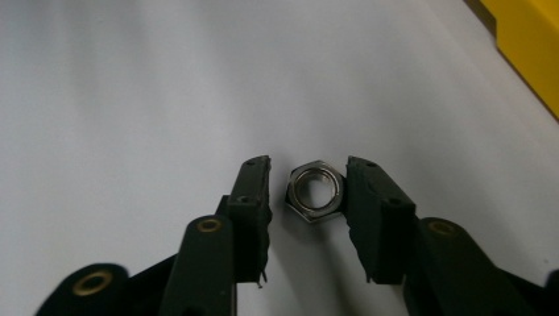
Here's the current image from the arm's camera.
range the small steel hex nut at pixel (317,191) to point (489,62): 4.0 in
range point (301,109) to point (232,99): 1.3 in
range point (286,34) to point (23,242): 5.8 in
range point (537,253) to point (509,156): 1.4 in
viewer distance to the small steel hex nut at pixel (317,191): 4.2 in
